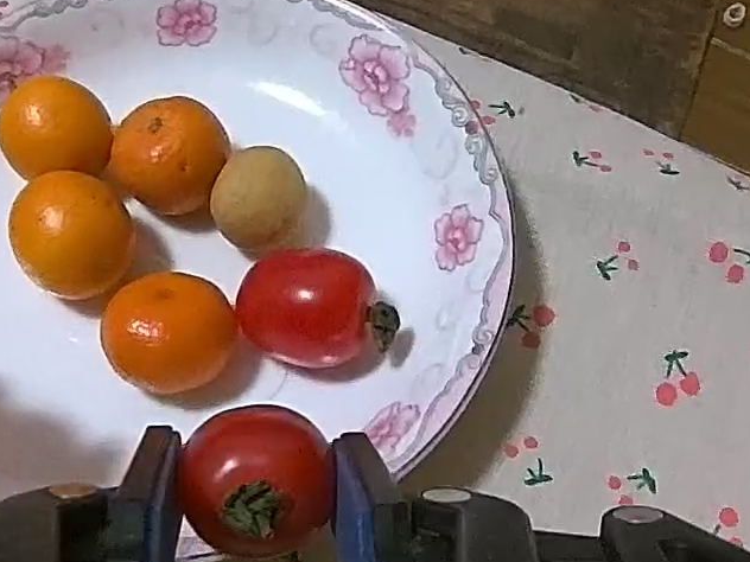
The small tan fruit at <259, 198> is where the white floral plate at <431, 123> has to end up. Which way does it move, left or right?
left
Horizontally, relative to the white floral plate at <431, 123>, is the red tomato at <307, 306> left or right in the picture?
left
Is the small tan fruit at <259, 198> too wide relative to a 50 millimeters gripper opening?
no
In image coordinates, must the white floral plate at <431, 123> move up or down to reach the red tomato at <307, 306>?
down
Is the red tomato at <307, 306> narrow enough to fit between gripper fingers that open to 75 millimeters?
yes
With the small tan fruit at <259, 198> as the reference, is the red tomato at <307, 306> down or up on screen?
down
